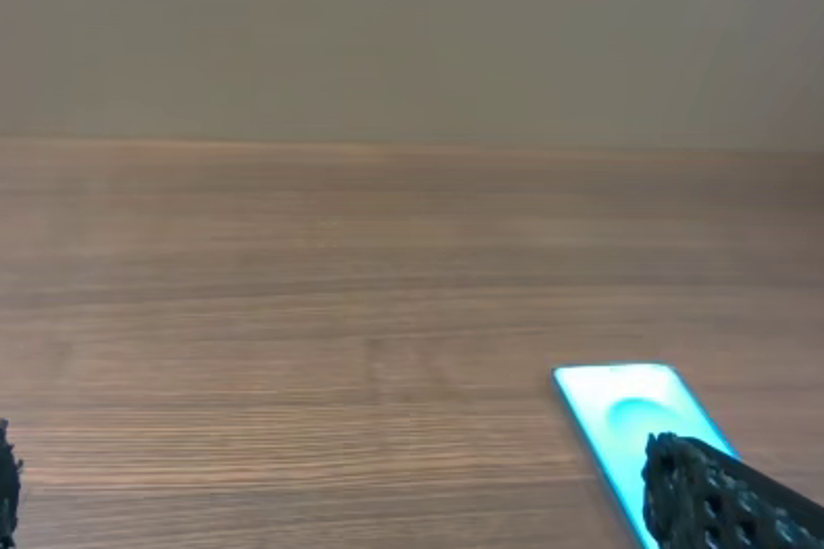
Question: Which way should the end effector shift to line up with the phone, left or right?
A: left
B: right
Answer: B

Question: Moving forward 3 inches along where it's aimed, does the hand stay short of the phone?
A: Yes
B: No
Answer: A

